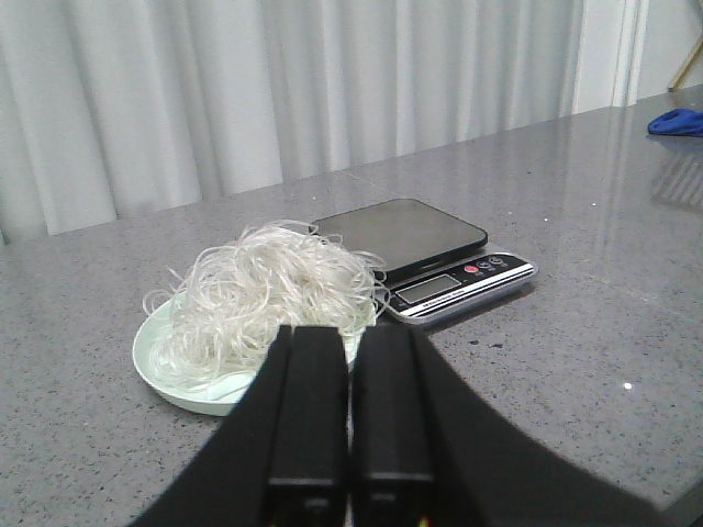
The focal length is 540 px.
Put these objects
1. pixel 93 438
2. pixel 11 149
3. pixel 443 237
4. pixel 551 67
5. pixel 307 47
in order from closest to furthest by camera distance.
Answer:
pixel 93 438 → pixel 443 237 → pixel 11 149 → pixel 307 47 → pixel 551 67

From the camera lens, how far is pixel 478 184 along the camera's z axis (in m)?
0.75

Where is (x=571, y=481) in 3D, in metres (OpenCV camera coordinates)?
(0.026, 0.029, 0.065)

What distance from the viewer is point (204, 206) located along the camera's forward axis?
0.75 metres

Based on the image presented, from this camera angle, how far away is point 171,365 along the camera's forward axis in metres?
0.39

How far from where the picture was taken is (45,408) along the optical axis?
0.37 metres

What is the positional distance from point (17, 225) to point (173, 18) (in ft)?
1.07

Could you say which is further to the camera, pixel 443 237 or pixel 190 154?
pixel 190 154

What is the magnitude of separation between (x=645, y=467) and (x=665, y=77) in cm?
118.8

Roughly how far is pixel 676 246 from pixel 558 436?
12.38 inches

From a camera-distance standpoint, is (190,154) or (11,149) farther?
(190,154)

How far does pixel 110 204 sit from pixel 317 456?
0.71 metres

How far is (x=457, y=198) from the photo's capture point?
707mm

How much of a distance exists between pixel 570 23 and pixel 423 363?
1127mm

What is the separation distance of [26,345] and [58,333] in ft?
0.08

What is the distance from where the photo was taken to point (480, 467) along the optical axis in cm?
6.8

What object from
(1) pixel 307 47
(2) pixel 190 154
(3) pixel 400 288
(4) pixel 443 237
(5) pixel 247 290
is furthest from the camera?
(1) pixel 307 47

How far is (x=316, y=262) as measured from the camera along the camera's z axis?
41.4 cm

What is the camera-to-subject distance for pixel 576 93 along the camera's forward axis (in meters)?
1.11

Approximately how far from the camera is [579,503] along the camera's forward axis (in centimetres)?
6.1

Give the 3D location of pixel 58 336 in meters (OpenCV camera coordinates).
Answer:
(-0.249, 0.083, 0.461)

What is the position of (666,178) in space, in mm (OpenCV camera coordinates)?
(413, -80, 716)

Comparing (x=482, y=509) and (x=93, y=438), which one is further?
(x=93, y=438)
